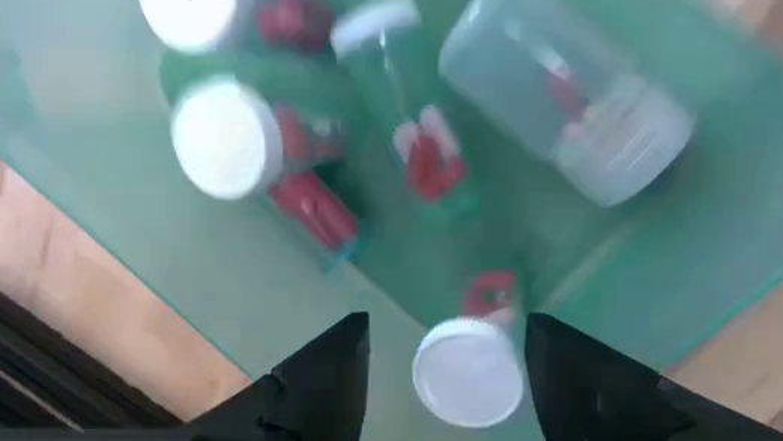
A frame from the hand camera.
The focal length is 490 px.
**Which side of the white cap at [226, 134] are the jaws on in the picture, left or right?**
right

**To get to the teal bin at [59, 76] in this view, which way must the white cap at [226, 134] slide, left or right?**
left

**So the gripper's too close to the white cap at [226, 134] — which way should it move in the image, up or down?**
down

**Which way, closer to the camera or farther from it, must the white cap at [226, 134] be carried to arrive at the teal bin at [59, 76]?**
farther

